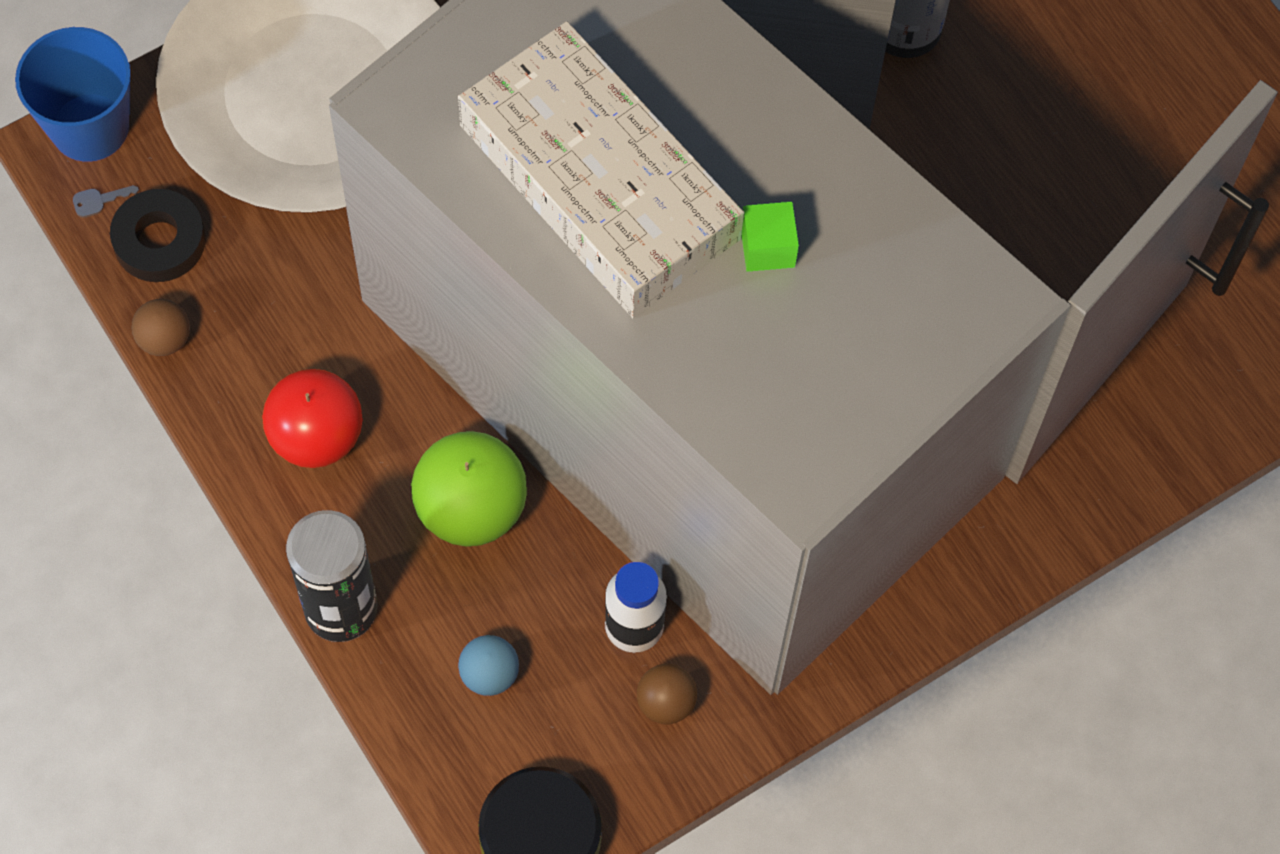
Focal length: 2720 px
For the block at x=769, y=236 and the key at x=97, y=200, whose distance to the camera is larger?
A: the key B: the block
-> A
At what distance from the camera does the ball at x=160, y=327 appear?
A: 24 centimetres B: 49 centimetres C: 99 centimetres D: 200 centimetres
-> D
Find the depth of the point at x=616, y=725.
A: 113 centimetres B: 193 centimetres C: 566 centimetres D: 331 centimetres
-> B
